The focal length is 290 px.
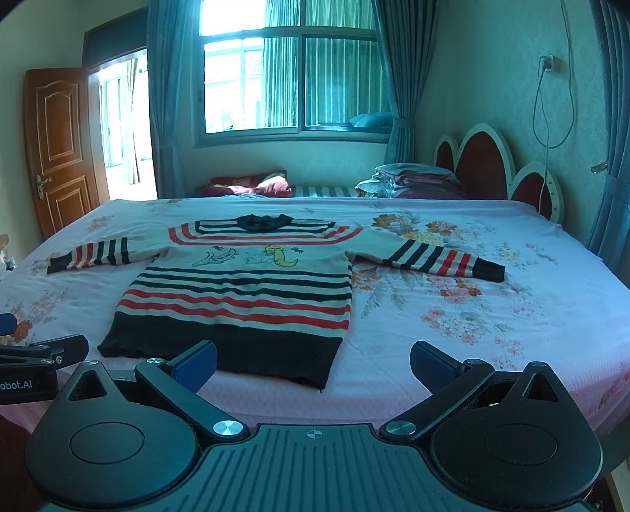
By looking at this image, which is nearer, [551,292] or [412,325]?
[412,325]

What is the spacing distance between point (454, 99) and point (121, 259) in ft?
7.880

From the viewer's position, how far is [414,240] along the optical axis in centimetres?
72.3

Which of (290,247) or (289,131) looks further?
(289,131)

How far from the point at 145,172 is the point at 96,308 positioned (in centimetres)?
395.1

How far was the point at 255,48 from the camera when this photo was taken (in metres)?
1.897

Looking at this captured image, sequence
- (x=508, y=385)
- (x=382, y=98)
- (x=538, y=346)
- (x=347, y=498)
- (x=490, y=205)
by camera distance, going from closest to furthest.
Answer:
(x=347, y=498) < (x=508, y=385) < (x=538, y=346) < (x=490, y=205) < (x=382, y=98)

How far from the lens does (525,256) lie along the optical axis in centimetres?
64.6

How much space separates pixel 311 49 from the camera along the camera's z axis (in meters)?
1.918

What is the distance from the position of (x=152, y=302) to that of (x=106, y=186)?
2863mm

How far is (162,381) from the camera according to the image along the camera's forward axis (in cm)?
7.5

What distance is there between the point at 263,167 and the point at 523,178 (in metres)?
1.903

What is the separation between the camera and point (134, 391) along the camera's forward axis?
2.96 inches

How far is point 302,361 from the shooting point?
375mm

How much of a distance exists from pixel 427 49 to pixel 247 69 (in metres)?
1.509

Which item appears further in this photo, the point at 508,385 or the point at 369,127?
the point at 369,127

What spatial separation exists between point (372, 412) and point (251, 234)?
0.565m

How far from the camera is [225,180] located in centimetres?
216.0

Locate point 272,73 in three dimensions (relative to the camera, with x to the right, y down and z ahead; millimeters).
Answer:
(-358, -1656, 2028)

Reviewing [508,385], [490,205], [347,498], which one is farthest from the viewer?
[490,205]

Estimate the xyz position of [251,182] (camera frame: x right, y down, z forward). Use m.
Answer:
(-0.484, -0.677, 2.115)

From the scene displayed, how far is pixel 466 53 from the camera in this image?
149.5cm

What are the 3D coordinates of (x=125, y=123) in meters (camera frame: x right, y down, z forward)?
(-2.818, -2.213, 3.289)
